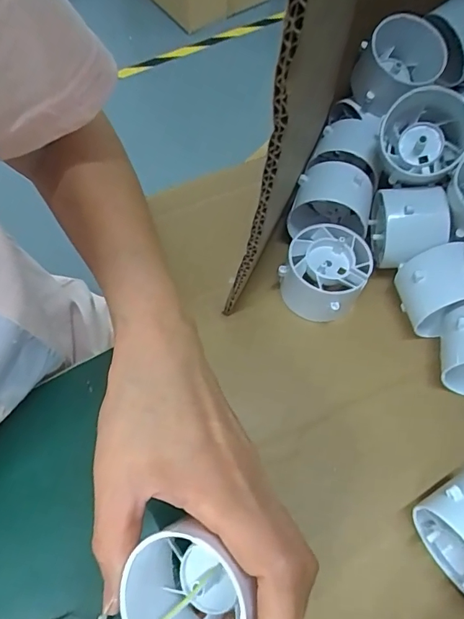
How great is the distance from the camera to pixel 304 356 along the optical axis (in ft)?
0.896

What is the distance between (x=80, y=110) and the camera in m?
0.219

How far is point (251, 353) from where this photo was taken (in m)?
0.273

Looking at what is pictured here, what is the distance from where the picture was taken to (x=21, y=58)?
7.45 inches

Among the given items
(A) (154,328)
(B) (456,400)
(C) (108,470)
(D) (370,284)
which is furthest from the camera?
(D) (370,284)

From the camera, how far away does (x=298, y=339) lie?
27.7 centimetres

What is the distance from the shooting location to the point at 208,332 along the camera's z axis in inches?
10.88

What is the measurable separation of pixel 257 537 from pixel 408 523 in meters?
0.121

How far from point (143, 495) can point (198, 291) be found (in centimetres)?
14.7

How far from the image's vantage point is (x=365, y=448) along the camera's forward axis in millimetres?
248

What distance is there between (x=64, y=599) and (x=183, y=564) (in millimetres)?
88

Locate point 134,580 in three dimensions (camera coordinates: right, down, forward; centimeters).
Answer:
(-4.0, 11.1, 18.3)

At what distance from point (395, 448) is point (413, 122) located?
0.631 ft

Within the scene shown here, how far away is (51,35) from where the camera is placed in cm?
18.8

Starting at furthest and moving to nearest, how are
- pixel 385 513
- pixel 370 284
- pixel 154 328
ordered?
pixel 370 284 > pixel 385 513 > pixel 154 328

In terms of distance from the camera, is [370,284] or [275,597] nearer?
[275,597]

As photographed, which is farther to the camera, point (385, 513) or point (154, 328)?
point (385, 513)

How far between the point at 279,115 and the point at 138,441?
0.420 feet

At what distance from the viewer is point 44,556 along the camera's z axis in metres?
0.237

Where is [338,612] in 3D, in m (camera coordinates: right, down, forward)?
(0.049, 0.141, 0.209)

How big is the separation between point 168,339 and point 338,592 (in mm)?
144

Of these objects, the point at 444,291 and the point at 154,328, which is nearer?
the point at 154,328

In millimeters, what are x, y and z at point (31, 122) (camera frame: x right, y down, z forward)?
(-96, -89, 214)
